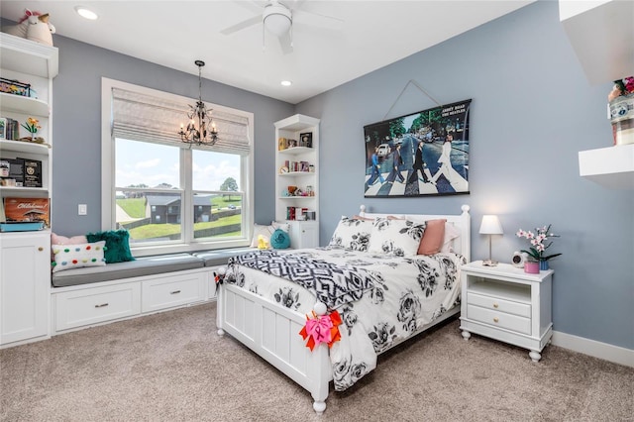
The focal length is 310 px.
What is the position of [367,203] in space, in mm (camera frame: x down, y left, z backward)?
(-96, -647, -3986)

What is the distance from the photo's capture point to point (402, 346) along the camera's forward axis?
2.49 meters

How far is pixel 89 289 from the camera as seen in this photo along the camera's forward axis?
2854 mm

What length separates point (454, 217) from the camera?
309 cm

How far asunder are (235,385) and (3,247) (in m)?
2.16

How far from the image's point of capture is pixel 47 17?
8.67ft

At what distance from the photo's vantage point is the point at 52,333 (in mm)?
2674

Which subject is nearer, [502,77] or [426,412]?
[426,412]

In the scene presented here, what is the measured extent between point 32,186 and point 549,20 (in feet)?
15.4

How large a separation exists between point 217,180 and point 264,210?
835mm

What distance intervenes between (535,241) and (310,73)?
10.2 feet

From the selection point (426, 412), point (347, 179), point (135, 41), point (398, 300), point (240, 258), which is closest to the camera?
point (426, 412)

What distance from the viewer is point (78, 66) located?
3.20m

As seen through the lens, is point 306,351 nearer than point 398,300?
Yes

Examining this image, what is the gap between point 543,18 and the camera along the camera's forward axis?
2.55 metres

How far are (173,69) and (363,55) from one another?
7.71 feet

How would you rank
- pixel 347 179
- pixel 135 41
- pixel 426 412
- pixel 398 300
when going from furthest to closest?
pixel 347 179 > pixel 135 41 > pixel 398 300 > pixel 426 412

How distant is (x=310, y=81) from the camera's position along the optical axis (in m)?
4.25

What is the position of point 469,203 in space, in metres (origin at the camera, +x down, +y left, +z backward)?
(-0.07, -1.50, -3.04)

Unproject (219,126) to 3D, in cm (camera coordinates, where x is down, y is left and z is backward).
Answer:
(-118, 136, -428)

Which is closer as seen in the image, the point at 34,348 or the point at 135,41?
the point at 34,348

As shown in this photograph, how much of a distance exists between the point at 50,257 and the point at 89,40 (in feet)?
7.31

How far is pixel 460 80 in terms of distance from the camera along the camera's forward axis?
3.09 m
